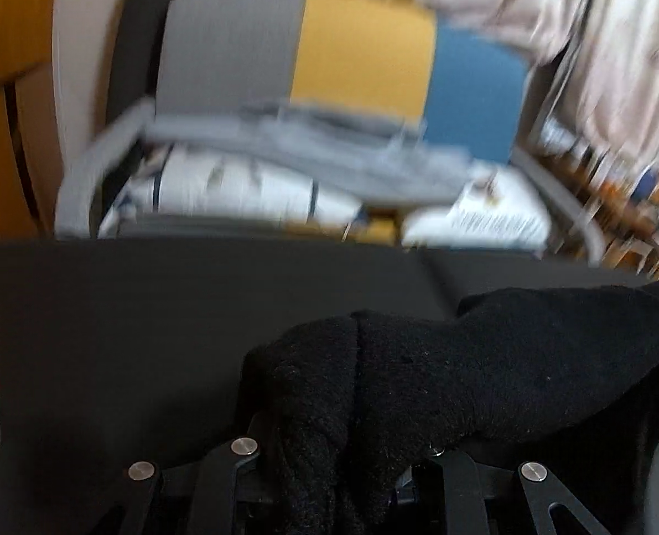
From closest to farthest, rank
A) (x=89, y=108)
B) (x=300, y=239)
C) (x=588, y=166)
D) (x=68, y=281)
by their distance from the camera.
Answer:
(x=68, y=281), (x=300, y=239), (x=89, y=108), (x=588, y=166)

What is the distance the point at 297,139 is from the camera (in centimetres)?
71.3

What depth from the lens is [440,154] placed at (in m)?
0.842

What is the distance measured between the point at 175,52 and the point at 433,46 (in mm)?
712

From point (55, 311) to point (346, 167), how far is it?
0.609 metres

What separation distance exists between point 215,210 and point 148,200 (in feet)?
0.463

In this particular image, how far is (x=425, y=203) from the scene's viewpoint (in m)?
0.725

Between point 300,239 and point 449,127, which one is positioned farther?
point 449,127

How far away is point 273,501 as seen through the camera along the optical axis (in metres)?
0.063

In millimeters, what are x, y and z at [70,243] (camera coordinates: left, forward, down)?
(322, 332, -36)

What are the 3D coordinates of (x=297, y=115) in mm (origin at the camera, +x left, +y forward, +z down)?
(79, 768, -372)

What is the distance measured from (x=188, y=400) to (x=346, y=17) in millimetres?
934

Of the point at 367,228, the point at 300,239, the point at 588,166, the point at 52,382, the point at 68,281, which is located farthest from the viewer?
the point at 588,166

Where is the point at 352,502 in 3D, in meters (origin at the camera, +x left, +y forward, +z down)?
(-0.005, 0.068, 0.057)

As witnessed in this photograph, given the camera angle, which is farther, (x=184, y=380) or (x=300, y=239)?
(x=300, y=239)

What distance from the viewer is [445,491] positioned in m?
0.059

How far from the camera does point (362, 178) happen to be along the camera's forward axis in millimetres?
715

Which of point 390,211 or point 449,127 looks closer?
point 390,211

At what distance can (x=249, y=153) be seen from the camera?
2.245 ft

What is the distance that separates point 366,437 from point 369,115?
32.40 inches

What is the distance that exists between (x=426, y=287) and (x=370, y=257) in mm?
76

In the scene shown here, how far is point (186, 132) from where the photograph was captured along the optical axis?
681mm

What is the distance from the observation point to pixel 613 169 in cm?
107.7
